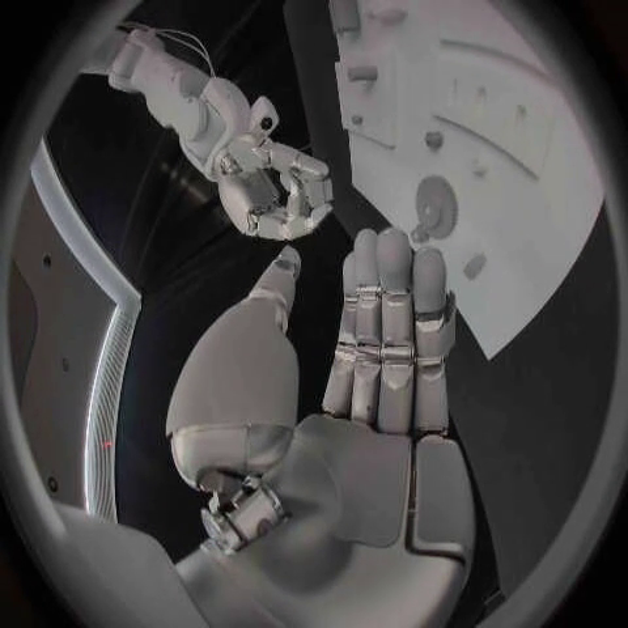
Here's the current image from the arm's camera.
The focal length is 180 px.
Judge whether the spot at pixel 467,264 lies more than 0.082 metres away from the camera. yes
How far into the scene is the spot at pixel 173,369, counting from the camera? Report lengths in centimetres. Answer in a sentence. The z-distance from the camera to the spot at pixel 173,369 is 82.2 centimetres.
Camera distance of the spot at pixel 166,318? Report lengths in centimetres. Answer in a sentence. The distance between the lens and the spot at pixel 166,318 is 101.0 centimetres.
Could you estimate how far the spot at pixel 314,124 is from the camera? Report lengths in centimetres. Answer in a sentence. The spot at pixel 314,124 sits 42.9 centimetres from the camera.
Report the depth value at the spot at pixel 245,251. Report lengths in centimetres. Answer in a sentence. The range from the camera to the spot at pixel 245,251 is 109.2 centimetres.
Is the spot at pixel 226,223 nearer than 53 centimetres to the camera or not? no
